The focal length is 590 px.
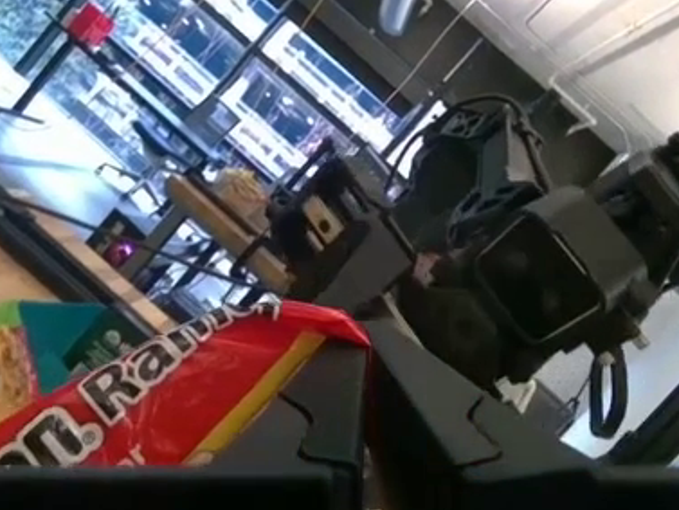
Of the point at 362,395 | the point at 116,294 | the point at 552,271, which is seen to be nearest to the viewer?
the point at 362,395

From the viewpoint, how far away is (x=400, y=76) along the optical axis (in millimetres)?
4522

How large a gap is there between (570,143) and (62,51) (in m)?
3.977

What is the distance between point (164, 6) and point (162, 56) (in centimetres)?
39.1

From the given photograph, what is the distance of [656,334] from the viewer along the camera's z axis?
13.443ft

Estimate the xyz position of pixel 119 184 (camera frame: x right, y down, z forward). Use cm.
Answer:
(-169.4, -54.1, 440.8)

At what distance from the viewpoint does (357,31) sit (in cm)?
450.6

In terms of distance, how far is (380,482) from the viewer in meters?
0.090

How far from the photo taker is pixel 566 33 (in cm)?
392.2

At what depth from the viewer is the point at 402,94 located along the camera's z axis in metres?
4.513

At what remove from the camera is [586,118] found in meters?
4.515

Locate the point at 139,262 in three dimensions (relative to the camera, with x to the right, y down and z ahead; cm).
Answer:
(-71.7, 2.5, 206.0)

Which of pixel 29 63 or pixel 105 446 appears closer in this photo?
pixel 105 446

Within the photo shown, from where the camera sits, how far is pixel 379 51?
4514mm

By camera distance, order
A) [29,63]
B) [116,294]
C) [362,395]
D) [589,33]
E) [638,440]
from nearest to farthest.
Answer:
[362,395], [638,440], [116,294], [589,33], [29,63]

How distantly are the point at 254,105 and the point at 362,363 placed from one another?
14.901ft

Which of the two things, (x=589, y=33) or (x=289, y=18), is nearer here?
(x=589, y=33)

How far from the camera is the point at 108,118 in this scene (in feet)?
14.432

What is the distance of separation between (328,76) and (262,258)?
2895 millimetres

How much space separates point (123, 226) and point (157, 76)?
7.161 ft

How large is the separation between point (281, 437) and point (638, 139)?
188.91 inches

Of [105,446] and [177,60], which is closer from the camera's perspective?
[105,446]

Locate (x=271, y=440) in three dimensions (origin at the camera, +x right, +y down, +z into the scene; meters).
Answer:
(-0.007, 0.020, 0.063)
